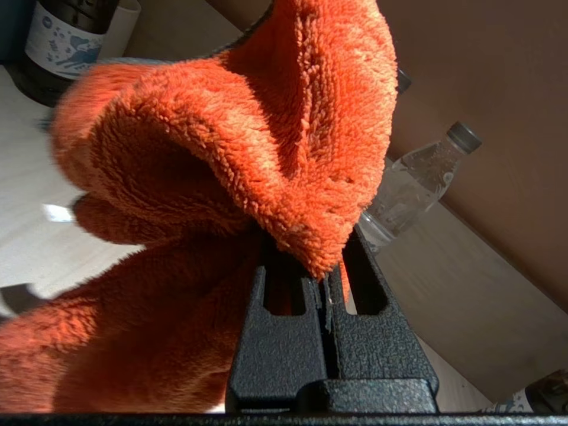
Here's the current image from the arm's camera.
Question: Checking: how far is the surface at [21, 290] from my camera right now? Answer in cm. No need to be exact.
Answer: 22 cm

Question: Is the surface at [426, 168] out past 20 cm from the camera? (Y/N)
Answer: Y

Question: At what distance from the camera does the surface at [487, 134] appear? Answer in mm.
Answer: 407 mm

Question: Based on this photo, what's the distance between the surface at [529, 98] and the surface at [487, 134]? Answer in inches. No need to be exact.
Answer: 2 in

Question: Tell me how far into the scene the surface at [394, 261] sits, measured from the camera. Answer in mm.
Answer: 419 mm

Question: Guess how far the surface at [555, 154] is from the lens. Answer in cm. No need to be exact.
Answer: 39 cm

